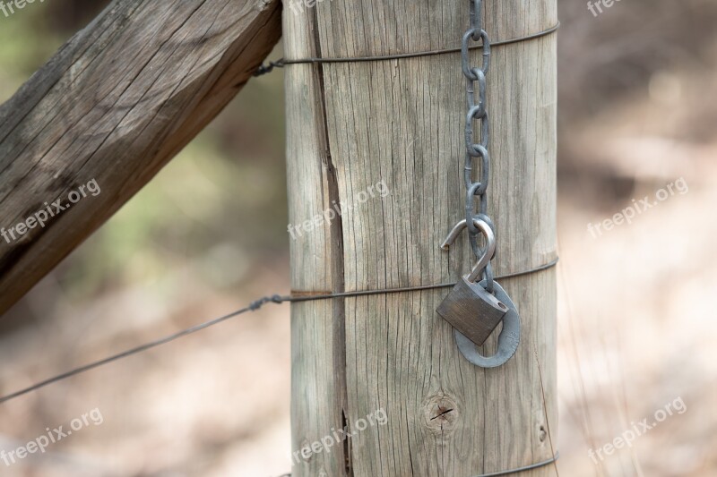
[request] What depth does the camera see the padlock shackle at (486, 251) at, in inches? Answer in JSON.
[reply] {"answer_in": 29.5}
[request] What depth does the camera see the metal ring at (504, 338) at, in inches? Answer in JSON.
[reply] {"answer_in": 30.4}
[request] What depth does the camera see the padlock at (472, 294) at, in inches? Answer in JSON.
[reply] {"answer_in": 29.6}
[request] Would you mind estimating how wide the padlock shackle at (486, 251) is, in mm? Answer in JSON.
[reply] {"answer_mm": 33}
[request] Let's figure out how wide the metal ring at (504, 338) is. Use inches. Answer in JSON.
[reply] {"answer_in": 1.6}
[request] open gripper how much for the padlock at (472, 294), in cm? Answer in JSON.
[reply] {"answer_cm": 3.8}
